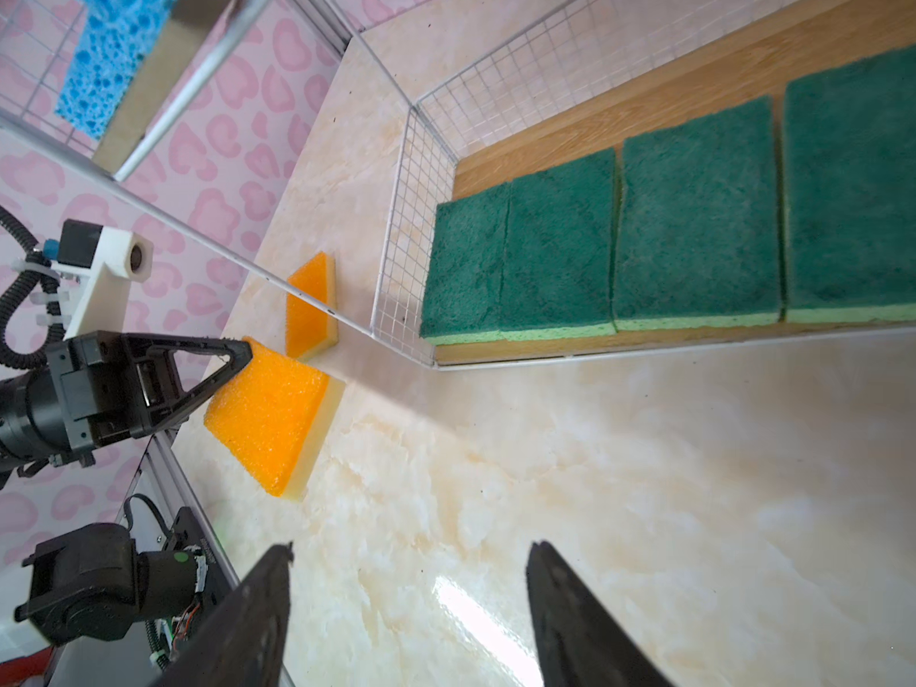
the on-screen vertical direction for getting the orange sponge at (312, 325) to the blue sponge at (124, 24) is up
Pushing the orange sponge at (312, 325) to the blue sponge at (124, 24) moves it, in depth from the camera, closer
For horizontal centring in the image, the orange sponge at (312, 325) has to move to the right.
